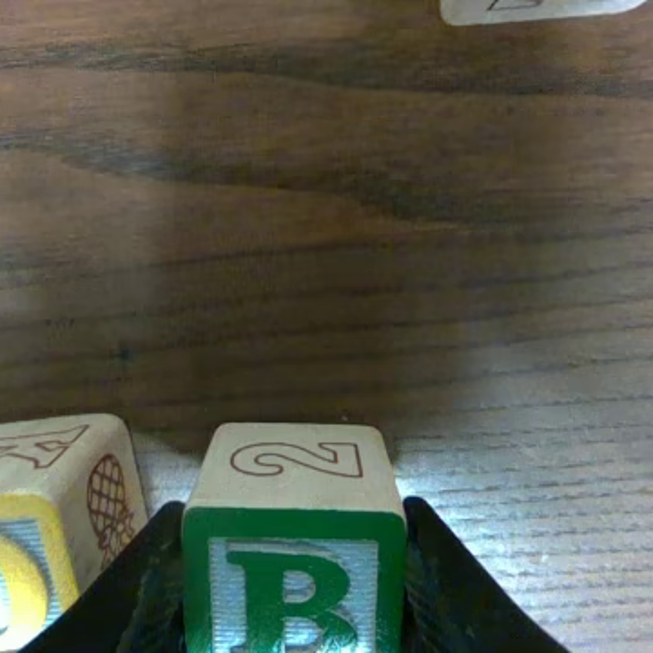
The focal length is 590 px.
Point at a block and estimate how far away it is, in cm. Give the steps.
Location: (296, 523)
Endpoints: (182, 538), (405, 538)
Size in pixels = 405 - 182 = 223 px
Actual size: about 2.9 cm
Depth = focal length * actual size / size in pixels = 590 * 2.9 / 223 = 7.7 cm
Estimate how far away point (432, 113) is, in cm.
9.5
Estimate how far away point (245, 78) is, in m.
0.096
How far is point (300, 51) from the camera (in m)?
0.094
